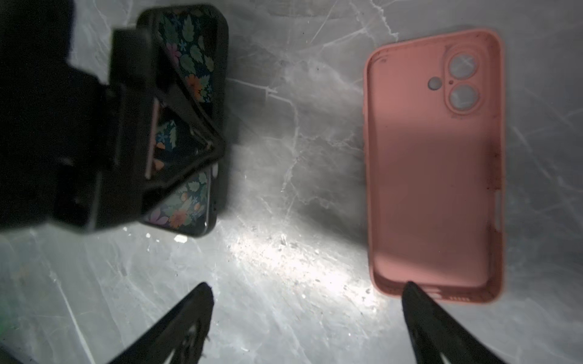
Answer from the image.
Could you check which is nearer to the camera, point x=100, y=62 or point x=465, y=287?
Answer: point x=465, y=287
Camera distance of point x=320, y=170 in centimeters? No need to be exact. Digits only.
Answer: 15
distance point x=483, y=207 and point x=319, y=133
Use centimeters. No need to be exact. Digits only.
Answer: 11
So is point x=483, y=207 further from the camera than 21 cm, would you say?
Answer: no
